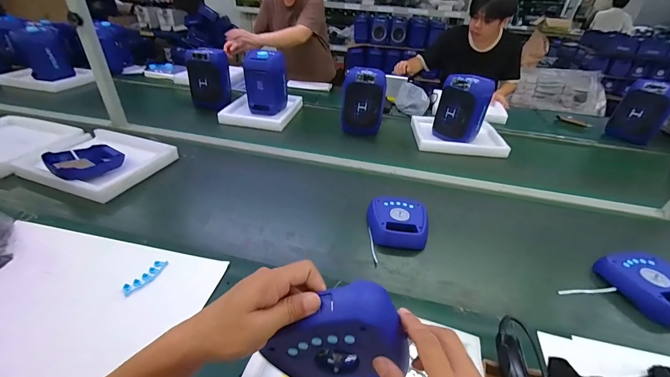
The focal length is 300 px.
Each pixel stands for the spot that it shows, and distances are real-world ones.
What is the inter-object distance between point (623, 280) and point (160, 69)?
2.43m

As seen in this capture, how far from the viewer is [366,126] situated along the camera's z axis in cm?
128.7

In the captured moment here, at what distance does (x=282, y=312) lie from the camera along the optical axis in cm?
30.1

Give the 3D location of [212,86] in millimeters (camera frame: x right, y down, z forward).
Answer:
(-563, -470, 1387)

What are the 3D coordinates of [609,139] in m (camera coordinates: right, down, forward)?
(1.242, -0.223, 1.365)

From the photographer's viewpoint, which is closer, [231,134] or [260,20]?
[231,134]

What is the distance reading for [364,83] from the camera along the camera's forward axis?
3.887 ft

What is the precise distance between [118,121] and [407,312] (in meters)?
1.35

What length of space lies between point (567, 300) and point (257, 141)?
3.810 ft

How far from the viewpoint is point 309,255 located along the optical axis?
735 mm

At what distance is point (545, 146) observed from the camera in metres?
1.31

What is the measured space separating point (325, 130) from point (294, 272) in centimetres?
109.3

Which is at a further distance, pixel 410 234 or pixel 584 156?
pixel 584 156

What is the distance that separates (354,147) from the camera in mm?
1325

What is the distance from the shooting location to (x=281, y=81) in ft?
4.33

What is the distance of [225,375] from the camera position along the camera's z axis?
0.47m

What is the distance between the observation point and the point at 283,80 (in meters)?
1.34

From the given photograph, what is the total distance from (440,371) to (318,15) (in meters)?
1.59

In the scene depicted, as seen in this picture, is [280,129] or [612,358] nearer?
[612,358]

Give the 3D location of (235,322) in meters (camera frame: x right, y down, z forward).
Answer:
(-0.092, 0.124, 0.279)

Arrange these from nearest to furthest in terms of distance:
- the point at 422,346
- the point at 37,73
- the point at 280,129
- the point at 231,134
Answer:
the point at 422,346
the point at 280,129
the point at 231,134
the point at 37,73

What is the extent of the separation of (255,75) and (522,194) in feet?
3.63

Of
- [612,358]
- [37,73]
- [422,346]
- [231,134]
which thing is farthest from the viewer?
[37,73]
